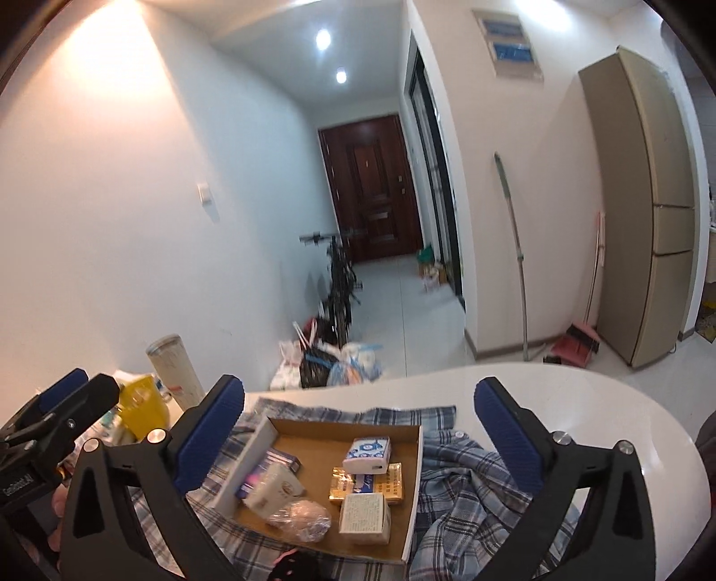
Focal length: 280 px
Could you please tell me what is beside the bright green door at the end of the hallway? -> The door is dark brown, not green.
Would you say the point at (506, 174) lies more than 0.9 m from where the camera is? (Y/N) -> Y.
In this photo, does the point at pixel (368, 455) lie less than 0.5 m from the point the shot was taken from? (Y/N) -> Y.
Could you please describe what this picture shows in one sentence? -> A gripper is held over a white table with an open box of small packages resting on fabric, while a hallway with a bicycle, a front door and a tall fridge can be seen beyond.
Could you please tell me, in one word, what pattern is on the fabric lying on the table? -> Plaid
